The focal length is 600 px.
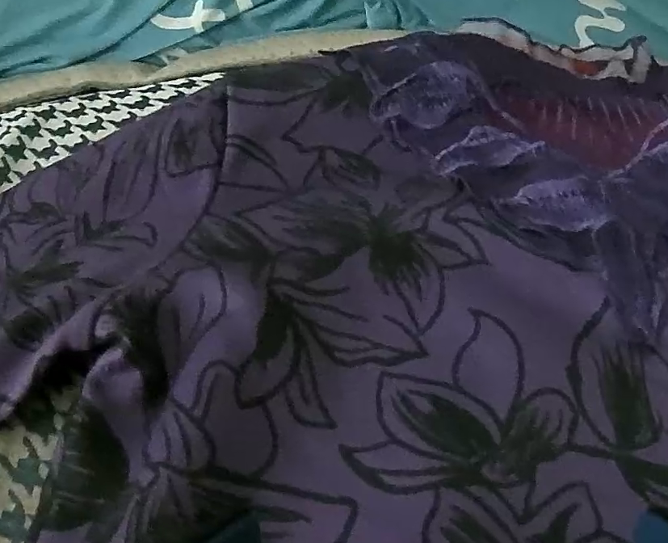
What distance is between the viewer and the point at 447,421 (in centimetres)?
20.0

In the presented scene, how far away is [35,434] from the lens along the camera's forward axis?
21.7cm

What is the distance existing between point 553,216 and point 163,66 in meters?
0.30

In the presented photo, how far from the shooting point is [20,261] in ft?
0.88

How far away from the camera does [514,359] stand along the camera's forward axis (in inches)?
8.48

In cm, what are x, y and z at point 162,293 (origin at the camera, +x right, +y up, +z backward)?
(-6.6, -0.7, -22.6)

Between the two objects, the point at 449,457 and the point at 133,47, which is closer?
the point at 449,457

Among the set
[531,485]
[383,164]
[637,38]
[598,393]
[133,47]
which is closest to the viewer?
[531,485]

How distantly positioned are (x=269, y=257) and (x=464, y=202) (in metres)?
0.09

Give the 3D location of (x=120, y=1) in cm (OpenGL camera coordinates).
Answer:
(-16.9, 20.8, -40.7)

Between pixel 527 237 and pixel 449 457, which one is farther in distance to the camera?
pixel 527 237

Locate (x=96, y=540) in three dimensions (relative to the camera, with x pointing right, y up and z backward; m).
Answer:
(-0.080, -0.081, -0.168)

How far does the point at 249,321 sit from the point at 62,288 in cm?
8.5

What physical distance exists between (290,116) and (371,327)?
130 millimetres

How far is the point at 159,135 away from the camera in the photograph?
293 millimetres

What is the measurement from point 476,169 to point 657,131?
0.12 meters

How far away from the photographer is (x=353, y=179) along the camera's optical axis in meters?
0.28

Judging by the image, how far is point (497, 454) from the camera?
0.19m

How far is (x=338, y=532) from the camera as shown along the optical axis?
175 mm

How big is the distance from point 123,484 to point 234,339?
6.4cm

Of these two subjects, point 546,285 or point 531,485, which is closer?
point 531,485

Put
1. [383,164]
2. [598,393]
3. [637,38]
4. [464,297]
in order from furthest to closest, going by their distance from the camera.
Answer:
[637,38] → [383,164] → [464,297] → [598,393]

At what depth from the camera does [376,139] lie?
0.31m
